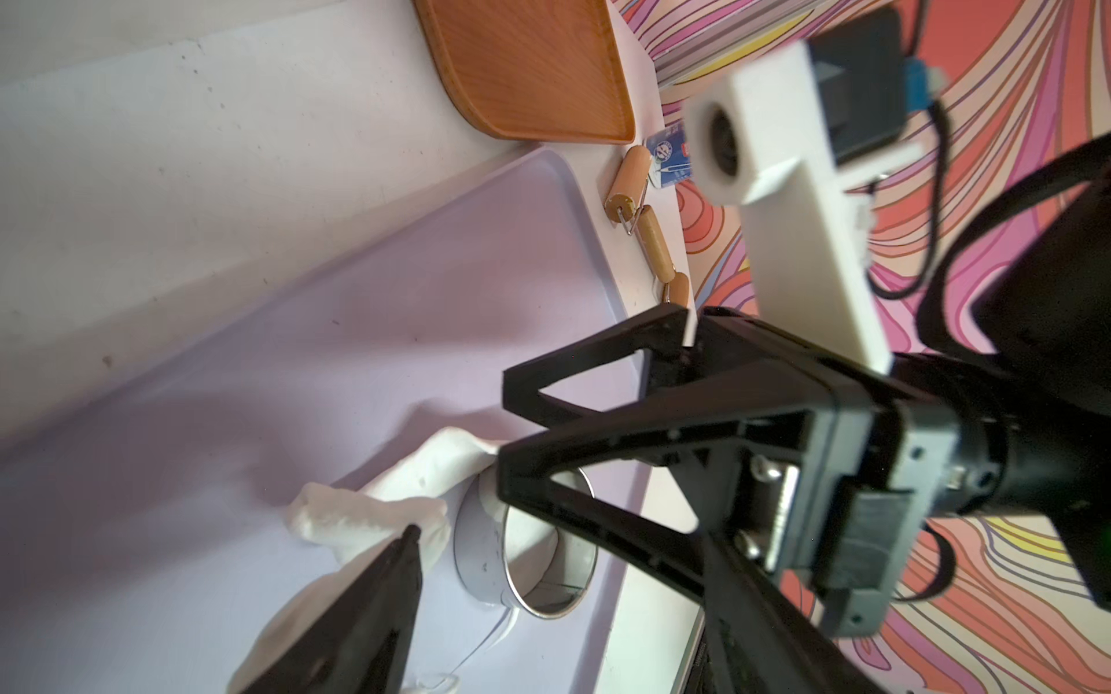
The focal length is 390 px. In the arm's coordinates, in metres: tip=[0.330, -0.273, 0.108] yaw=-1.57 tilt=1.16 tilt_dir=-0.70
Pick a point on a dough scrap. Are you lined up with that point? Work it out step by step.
Dough scrap: pixel (385, 508)
Spot straight below the gripper: (354, 533)
Gap right in the picture ≈ -0.005 m (as if seen from straight overhead; perspective puts the point's pixel right of the landing spot)
Gap up in the picture ≈ 0.009 m
Picture right, in the arm's axes = (cos(yaw), sin(yaw)) = (cos(-1.57), sin(-1.57)) = (0.001, -1.000)
Picture up, in the arm's axes = (-sin(yaw), cos(yaw)) = (1.000, 0.001)
Move = gap right × picture right + gap up × picture up = -0.005 × (0.001, -1.000) + 0.009 × (1.000, 0.001) = (0.009, 0.005) m
Target = tip + move = (0.330, -0.273) + (0.009, 0.005) = (0.339, -0.268) m
Length of the move = √(0.009² + 0.005²) = 0.010 m
Lined up (within 0.02 m)? 0.010 < 0.02, so yes
